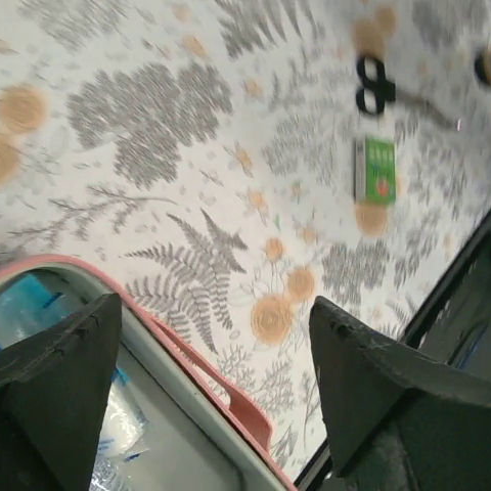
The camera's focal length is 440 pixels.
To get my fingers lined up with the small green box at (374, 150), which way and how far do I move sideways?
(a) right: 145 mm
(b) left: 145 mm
(a)
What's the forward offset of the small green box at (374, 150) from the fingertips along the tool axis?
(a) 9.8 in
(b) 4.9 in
(a)
